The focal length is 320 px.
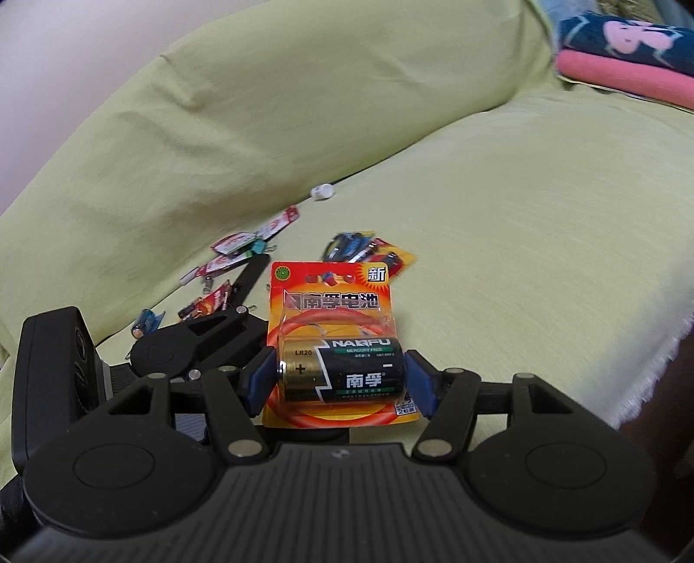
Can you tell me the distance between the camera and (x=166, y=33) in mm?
567

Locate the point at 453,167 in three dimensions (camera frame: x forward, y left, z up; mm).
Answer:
(447, -169, 175)

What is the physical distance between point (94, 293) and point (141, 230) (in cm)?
19.0

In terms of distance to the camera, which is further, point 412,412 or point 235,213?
point 235,213

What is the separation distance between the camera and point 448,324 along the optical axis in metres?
0.249

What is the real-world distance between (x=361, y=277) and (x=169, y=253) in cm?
54.5

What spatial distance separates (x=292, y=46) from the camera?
1.595ft

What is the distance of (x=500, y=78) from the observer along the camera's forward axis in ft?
1.949

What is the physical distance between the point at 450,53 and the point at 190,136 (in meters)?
0.573

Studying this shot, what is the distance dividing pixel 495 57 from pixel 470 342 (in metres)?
0.724

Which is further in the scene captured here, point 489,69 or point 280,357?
point 489,69

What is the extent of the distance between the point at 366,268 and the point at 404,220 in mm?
219

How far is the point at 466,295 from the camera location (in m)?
0.259

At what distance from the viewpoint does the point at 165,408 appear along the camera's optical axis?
0.067 metres

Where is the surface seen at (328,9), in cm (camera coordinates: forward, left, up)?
(46.5, 2.8, 54.3)

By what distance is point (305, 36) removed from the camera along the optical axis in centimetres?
48.0

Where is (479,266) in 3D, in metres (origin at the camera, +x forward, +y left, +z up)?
(0.273, -0.123, 0.015)

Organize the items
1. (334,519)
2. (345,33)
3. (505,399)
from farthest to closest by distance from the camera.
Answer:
(345,33), (505,399), (334,519)

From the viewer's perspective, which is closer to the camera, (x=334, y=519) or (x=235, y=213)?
(x=334, y=519)

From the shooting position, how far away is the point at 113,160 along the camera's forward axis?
1.623ft

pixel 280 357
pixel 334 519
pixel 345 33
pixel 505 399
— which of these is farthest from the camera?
pixel 345 33

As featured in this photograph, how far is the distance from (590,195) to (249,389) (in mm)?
363

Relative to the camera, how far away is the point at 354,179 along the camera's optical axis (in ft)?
1.984
